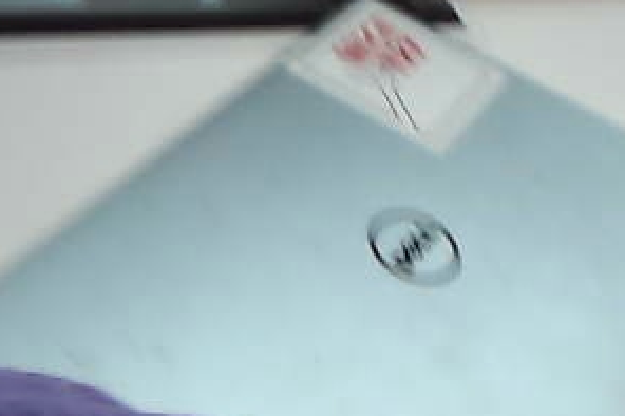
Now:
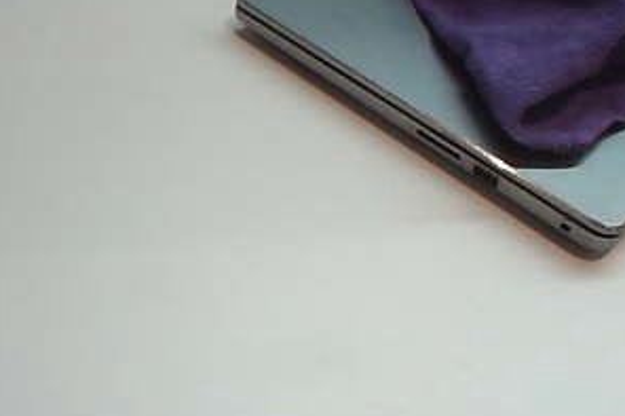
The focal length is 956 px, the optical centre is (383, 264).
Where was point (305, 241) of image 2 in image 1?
out of view
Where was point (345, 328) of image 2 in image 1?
out of view
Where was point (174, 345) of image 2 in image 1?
out of view
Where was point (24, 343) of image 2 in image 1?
out of view
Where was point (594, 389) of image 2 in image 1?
out of view
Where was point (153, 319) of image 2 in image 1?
out of view
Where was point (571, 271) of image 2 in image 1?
out of view
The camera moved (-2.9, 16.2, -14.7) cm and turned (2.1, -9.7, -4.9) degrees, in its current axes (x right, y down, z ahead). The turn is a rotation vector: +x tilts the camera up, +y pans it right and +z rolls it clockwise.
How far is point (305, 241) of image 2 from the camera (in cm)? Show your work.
Match in image 1: out of view, so can't triangulate
Depth ≈ 40.2 cm
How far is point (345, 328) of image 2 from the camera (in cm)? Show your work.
Match in image 1: out of view, so can't triangulate
Depth ≈ 37.2 cm
